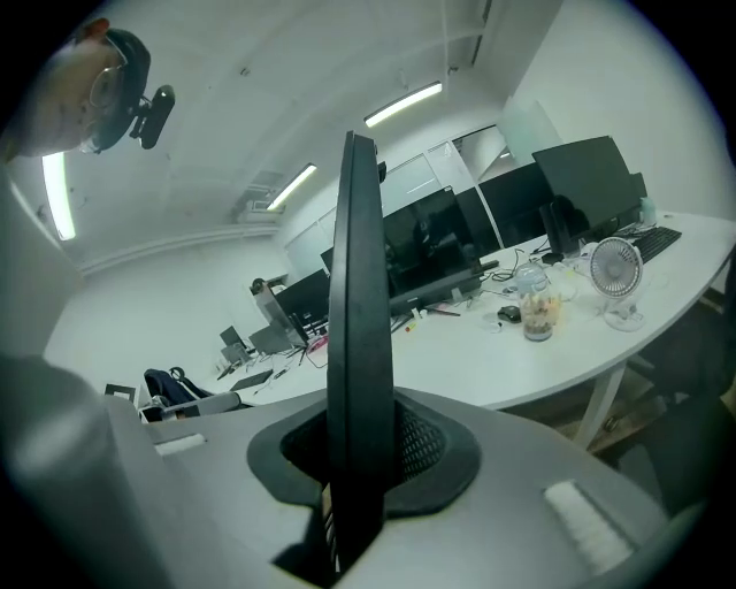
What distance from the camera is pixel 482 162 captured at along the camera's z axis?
88.80 inches

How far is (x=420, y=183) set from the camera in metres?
2.659

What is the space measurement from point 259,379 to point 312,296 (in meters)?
0.776

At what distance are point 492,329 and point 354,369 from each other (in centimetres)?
53.9

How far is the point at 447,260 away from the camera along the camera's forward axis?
25.34 inches

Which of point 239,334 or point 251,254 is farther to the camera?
point 251,254

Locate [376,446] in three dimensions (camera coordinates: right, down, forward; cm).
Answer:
(0.4, 7.1, 6.6)

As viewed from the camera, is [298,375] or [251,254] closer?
[298,375]

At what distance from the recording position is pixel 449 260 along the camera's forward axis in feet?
2.109

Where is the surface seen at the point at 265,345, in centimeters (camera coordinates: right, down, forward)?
(-99.5, 48.6, 148.9)

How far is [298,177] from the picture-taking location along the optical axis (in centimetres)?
244.7

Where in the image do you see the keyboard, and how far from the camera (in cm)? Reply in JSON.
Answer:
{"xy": [252, 380], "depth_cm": 102.1}

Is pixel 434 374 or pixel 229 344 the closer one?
pixel 434 374

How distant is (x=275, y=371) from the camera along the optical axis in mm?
1010

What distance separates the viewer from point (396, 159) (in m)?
2.645

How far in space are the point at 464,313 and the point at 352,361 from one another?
664 mm

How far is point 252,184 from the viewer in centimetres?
256.6

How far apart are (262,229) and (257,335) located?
2949 millimetres
